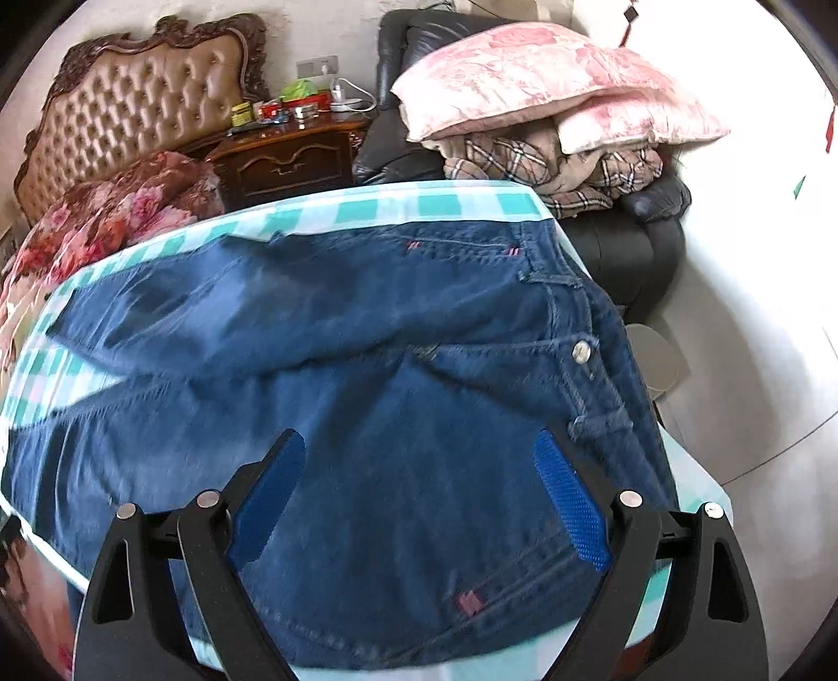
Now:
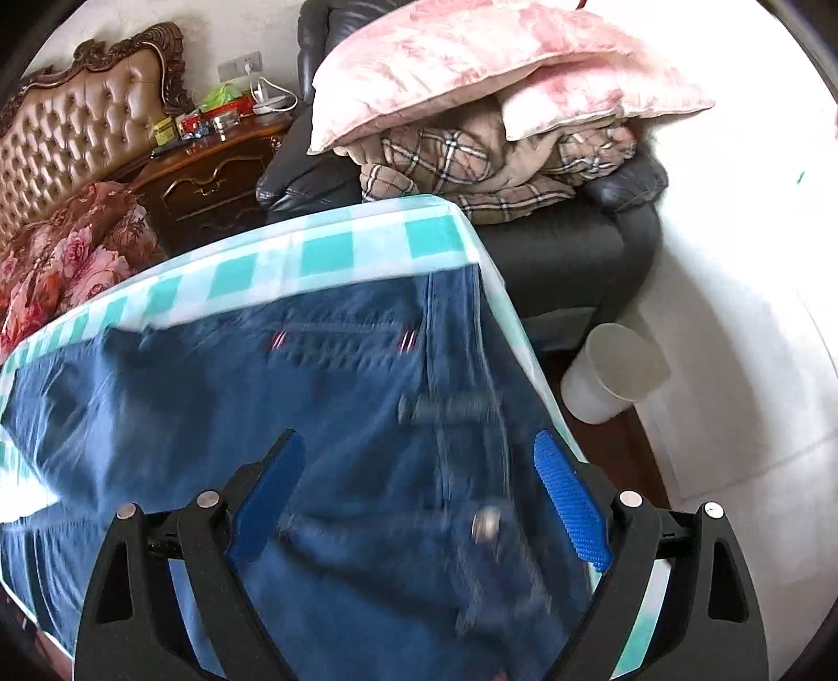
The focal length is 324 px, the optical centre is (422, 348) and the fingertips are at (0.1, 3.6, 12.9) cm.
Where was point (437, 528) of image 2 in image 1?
[548, 345]
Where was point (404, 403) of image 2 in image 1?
[523, 274]
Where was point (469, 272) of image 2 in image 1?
[548, 222]
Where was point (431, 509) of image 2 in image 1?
[544, 340]
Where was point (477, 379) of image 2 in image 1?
[564, 270]
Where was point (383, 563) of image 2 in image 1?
[510, 379]
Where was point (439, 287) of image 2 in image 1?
[529, 228]
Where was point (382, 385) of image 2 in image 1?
[500, 270]
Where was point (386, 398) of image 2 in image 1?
[505, 276]
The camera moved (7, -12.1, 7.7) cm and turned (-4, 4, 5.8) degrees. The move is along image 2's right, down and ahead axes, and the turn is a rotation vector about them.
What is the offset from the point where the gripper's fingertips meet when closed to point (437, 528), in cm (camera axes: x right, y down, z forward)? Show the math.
Match in image 1: (548, 345)
Lens distortion: too large to triangulate
Estimated depth ~ 15.2 cm
Right of the camera ~ 0.8 cm
Down from the camera ~ 9.5 cm
Offset = (right, down, depth) - fingertips = (0.8, 9.5, 15.2) - (0.1, 3.6, 12.9) = (0.7, 5.9, 2.3) cm
Between the fingers? no
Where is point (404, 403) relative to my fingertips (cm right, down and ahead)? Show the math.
Match in image 1: (523, 274)
Lens distortion: small
Corrected for the turn = (523, 274) rotated by (4, -4, -5.8) degrees = (491, 243)
Parallax in y = 243 - 403 = -160 px
Pixels from centre = 243 - 348 = -105 px
Depth = (focal length * move down - pixels from centre * move ahead) / parallax = (324 * (-12.1) - (-105) * 7.7) / (-160) = (-3920.4 - (-808.5)) / (-160) = -3111.9 / (-160) = 19.4 cm
Right of the camera = (x - centre x) * depth / focal length = (404 - 422) * 19.4 / 324 = -1.1 cm
Down from the camera = (y - centre y) * depth / focal length = (403 - 348) * 19.4 / 324 = 3.3 cm
Offset = (right, down, depth) - fingertips = (-1.1, 3.3, 19.4) - (0.1, 3.6, 12.9) = (-1.2, -0.3, 6.5) cm
Between the fingers? no
